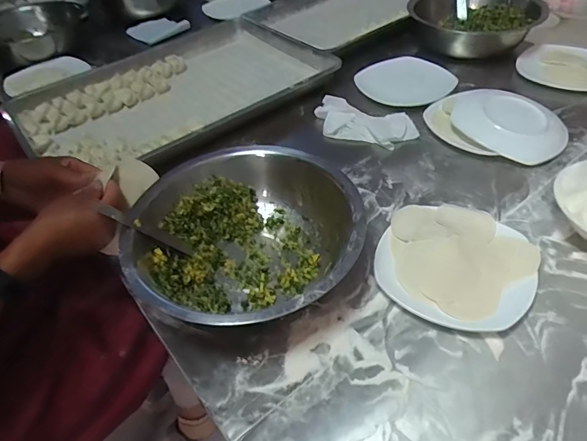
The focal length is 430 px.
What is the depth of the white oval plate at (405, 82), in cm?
85.4
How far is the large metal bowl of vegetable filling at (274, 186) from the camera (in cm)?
52.3
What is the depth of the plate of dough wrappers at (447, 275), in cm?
52.7
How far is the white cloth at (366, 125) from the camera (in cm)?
77.2
